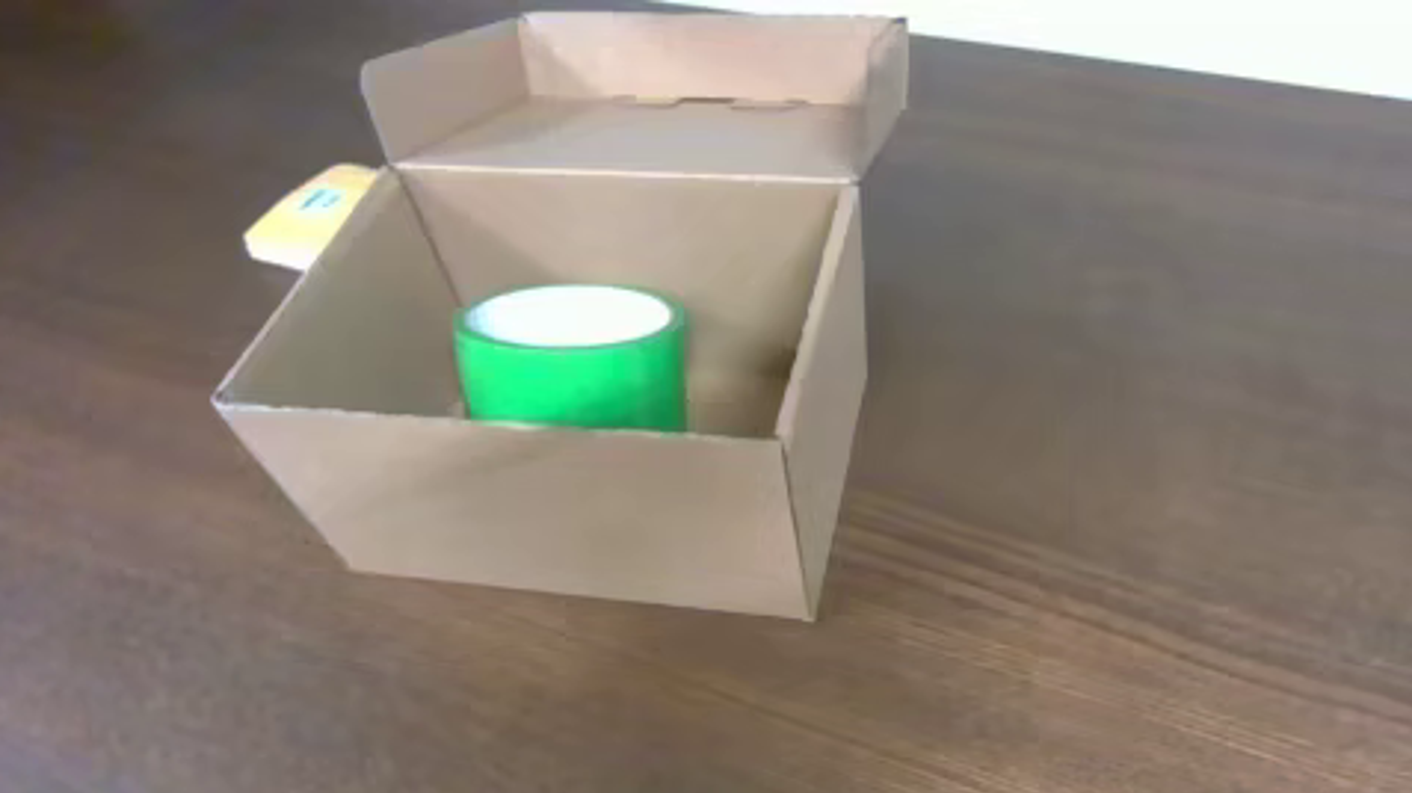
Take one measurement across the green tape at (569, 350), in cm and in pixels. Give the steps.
Real size: about 8.1 cm
Edges: (457, 358), (682, 358)
Size in pixels = 682 - 457 = 225 px
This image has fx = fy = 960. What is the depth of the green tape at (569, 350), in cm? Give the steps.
Depth = focal length * real size / size in pixels = 960 * 8.1 / 225 = 34.6 cm
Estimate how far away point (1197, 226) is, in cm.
49.3
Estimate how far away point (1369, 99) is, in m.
0.56
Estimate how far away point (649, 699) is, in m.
0.35
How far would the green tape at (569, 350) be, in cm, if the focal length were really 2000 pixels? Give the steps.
Depth = focal length * real size / size in pixels = 2000 * 8.1 / 225 = 72.0 cm
